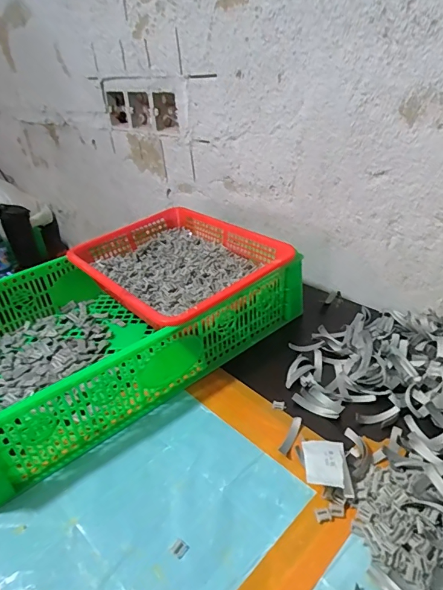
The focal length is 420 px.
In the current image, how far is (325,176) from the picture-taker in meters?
0.610

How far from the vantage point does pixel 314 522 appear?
0.366m

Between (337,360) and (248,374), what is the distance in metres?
0.114

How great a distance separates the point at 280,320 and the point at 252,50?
1.314 feet

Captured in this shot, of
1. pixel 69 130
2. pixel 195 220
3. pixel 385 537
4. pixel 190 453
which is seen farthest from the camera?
pixel 69 130

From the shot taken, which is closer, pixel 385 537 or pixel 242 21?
pixel 385 537

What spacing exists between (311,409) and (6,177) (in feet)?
5.065

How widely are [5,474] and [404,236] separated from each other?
54.1 centimetres

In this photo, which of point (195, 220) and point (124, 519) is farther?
point (195, 220)

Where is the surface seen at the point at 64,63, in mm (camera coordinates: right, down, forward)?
(-352, -522, 943)

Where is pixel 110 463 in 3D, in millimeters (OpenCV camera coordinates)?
(-116, 176, 438)

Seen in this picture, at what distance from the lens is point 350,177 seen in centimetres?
58.2

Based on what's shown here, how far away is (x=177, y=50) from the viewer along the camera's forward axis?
2.362 ft

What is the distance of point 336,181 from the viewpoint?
0.600 m

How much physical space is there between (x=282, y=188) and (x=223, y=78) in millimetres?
199

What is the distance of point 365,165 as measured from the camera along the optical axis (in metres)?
0.559

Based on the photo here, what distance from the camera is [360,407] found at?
475 mm

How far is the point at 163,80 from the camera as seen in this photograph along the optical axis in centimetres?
78.7

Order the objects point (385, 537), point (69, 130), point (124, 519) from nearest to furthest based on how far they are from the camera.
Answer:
point (385, 537) < point (124, 519) < point (69, 130)

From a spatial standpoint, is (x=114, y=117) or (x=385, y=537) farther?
(x=114, y=117)

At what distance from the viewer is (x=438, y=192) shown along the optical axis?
50.7 cm

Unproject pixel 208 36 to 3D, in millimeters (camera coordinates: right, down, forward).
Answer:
(-20, -407, 660)

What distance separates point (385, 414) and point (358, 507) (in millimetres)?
121
